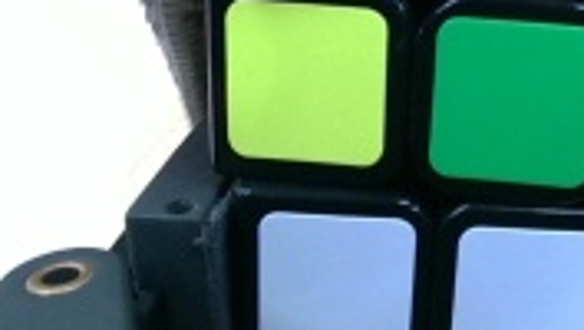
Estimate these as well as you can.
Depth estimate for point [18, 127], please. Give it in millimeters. Around 298 mm
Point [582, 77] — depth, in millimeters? Around 69 mm
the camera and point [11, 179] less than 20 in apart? Yes
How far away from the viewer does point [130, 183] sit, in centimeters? Around 26.1 cm
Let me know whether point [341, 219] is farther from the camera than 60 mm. Yes
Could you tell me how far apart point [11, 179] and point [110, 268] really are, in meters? Around 0.214 m
